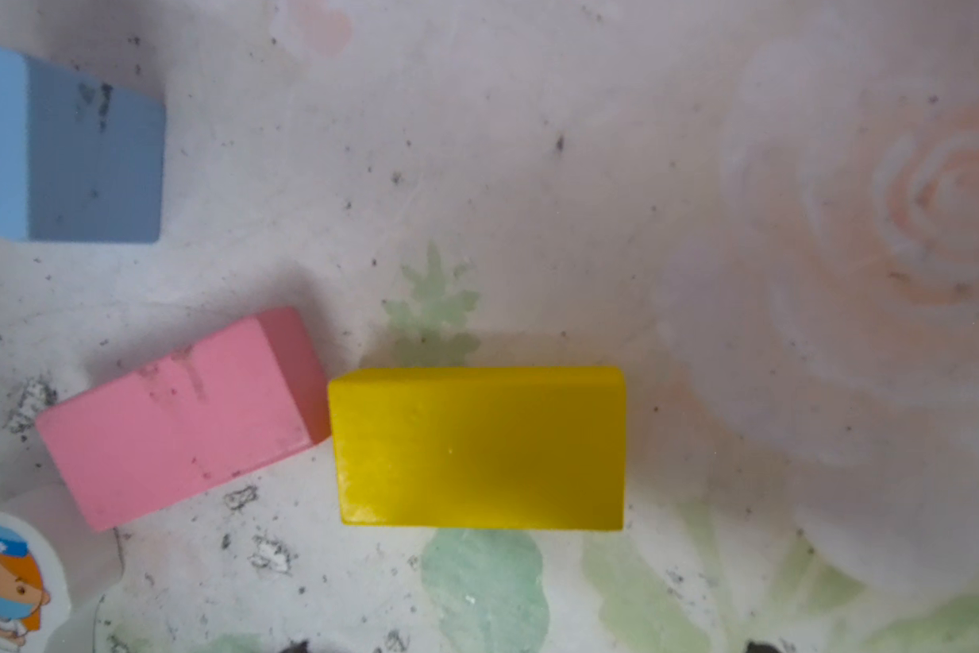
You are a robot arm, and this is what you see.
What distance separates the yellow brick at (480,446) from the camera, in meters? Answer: 0.108
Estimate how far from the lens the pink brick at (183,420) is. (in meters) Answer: 0.115
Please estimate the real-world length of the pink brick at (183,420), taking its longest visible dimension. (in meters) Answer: 0.063
